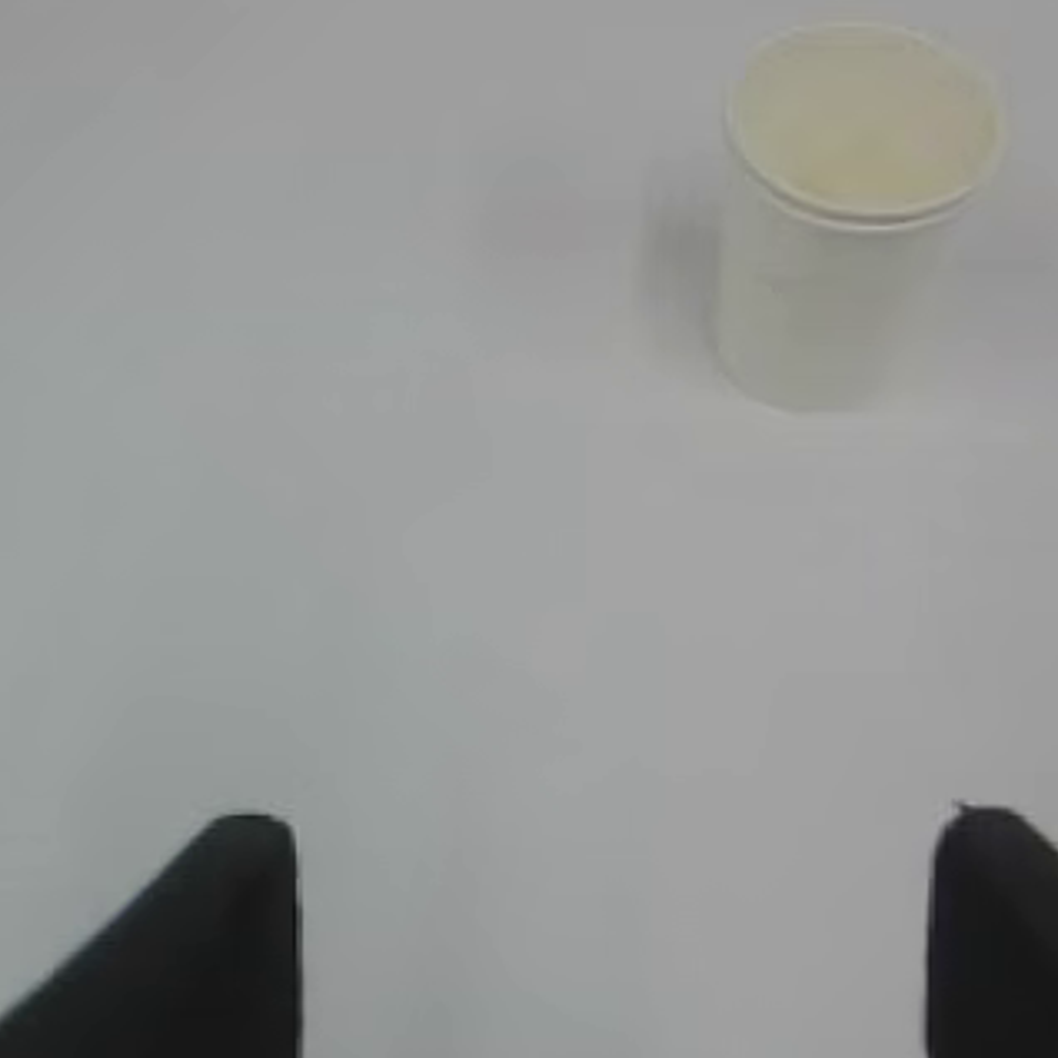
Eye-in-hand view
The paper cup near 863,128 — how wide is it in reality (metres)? 0.058 metres
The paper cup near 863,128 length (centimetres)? 10.3 centimetres
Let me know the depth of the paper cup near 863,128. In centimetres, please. 45.2 centimetres
